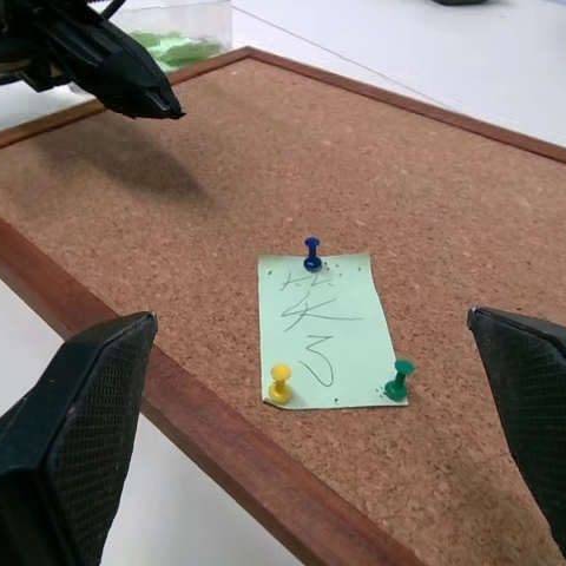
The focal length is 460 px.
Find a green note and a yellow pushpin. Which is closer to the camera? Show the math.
Green note: pixel (324, 329), depth ~ 18.4 cm
Yellow pushpin: pixel (280, 394), depth ~ 15.7 cm
Depths: 15.7 < 18.4
Answer: yellow pushpin
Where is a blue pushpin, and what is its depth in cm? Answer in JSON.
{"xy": [311, 262], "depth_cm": 20.8}
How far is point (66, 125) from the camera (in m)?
0.308
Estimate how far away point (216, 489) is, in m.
0.142
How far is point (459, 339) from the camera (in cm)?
18.2
